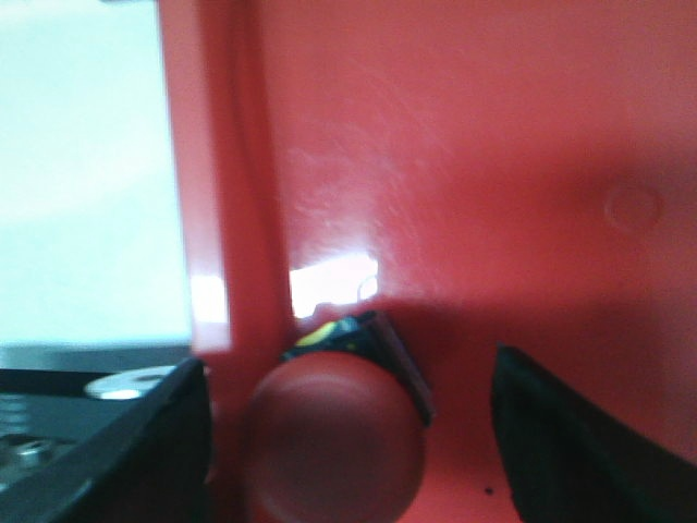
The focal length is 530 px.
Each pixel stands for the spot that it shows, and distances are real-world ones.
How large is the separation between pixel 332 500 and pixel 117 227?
0.451ft

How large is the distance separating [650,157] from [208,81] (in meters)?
0.14

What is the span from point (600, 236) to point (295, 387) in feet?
0.39

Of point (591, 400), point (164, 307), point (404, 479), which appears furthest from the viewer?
point (164, 307)

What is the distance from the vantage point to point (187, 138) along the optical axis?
0.519 ft

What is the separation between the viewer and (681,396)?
17.0 cm

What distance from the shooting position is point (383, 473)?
105mm

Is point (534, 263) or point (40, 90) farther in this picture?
point (40, 90)

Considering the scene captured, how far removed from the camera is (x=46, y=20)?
0.670ft

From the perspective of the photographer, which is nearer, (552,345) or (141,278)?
(552,345)

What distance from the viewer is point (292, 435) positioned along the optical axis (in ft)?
0.36

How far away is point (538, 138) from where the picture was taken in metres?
0.18

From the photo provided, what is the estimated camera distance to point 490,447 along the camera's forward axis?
178 millimetres

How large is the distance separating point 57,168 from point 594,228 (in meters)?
0.19

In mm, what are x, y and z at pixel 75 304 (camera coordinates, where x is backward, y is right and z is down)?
(-203, -101, 21)

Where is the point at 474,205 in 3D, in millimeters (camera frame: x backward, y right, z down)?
(-180, 43, -15)

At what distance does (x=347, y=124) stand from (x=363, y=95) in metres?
0.01

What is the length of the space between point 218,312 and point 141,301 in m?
0.06

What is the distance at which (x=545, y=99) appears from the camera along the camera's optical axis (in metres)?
0.18

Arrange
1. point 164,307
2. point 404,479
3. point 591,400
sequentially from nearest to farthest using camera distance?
point 404,479, point 591,400, point 164,307

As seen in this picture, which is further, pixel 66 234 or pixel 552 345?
pixel 66 234

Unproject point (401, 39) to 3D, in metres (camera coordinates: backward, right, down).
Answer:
(-0.183, 0.019, -0.071)

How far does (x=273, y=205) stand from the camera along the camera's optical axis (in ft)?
0.58
